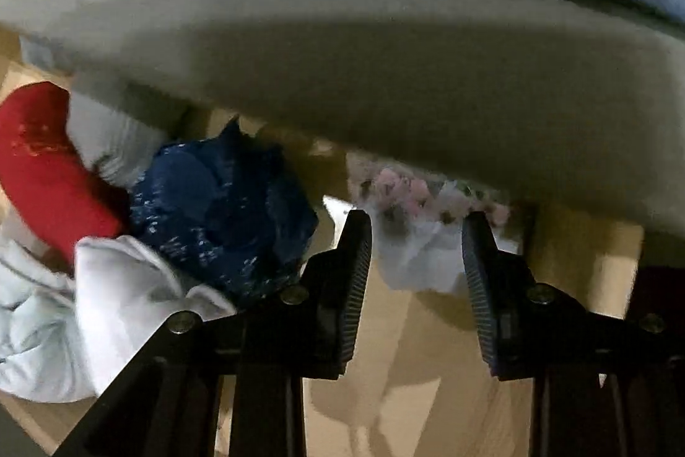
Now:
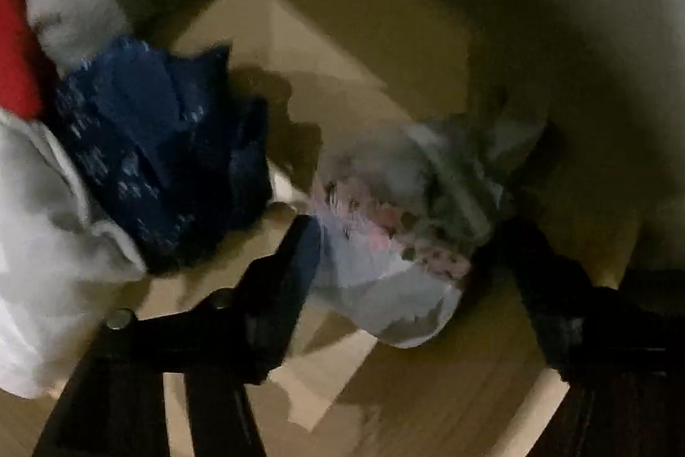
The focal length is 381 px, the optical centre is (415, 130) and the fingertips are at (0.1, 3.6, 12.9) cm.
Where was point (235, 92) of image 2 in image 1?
[253, 148]
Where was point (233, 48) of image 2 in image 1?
[240, 118]
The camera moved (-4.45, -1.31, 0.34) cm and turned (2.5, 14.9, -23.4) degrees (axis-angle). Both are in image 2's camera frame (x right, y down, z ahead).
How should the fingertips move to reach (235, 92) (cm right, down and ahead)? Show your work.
Match in image 1: (253, 148)
Lens distortion: noticeable, but triangulation still works here
Corrected for the turn = (253, 148) rotated by (-2.5, -14.9, 23.4) degrees = (125, 70)
Disparity in x = 125 - 235 = -110 px
Pixels from centre = 125 - 415 = -290 px
Depth = (focal length * move right - pixels from centre * move ahead) / disparity = (381 * (-4.45) - (-290) * 0.34) / (-110) = (-1695.45 - (-98.6)) / (-110) = -1596.85 / (-110) = 14.5 cm
Right of the camera: about -7.5 cm
Down from the camera: about -1.6 cm
Offset = (right, down, depth) - fingertips = (-7.5, -1.6, 14.5) - (0.1, 3.6, 12.9) = (-7.6, -5.2, 1.6) cm
Would closing now pinch that exact spot? no
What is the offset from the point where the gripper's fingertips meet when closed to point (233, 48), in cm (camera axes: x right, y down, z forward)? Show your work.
Match in image 1: (240, 118)
Lens distortion: noticeable, but triangulation still works here
Corrected for the turn = (240, 118) rotated by (-2.5, -14.9, 23.4) degrees = (125, 31)
Disparity in x = 125 - 233 = -108 px
Pixels from centre = 125 - 415 = -290 px
Depth = (focal length * move right - pixels from centre * move ahead) / disparity = (381 * (-4.45) - (-290) * 0.34) / (-108) = (-1695.45 - (-98.6)) / (-108) = -1596.85 / (-108) = 14.8 cm
Right of the camera: about -7.8 cm
Down from the camera: about -3.5 cm
Offset = (right, down, depth) - fingertips = (-7.8, -3.5, 14.8) - (0.1, 3.6, 12.9) = (-7.9, -7.1, 1.9) cm
Would closing now pinch that exact spot? no
